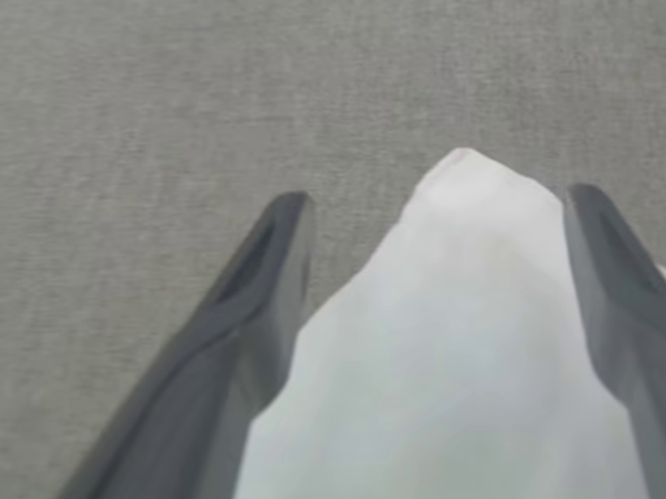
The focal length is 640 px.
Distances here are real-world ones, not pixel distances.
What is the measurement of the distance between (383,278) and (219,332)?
0.319ft

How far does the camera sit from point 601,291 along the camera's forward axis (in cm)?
8.1

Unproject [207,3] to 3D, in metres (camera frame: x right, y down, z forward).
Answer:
(-0.046, -0.090, 0.236)

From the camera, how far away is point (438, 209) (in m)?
0.18

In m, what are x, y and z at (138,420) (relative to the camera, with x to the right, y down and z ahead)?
(-0.020, 0.017, 0.075)

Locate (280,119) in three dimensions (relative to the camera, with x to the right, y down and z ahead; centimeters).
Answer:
(-1.7, -4.1, 20.7)

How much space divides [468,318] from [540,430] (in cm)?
3.2

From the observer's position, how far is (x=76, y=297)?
206 mm

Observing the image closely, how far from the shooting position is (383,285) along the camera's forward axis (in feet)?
0.58

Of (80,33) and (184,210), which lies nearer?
(184,210)

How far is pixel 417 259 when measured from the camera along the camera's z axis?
17.6cm

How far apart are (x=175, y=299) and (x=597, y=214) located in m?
0.13

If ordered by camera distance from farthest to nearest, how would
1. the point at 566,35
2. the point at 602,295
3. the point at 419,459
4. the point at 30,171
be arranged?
the point at 30,171
the point at 566,35
the point at 419,459
the point at 602,295

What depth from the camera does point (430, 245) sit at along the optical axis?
176 millimetres

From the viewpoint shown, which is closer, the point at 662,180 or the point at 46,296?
the point at 662,180

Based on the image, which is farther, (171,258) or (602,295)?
(171,258)

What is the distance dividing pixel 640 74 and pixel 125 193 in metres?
0.16

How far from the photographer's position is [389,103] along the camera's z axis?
0.20 metres

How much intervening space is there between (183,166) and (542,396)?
12.8 centimetres

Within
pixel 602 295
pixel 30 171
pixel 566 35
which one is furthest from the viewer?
pixel 30 171

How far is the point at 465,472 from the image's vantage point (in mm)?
156

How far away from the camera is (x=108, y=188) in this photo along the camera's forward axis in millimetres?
217
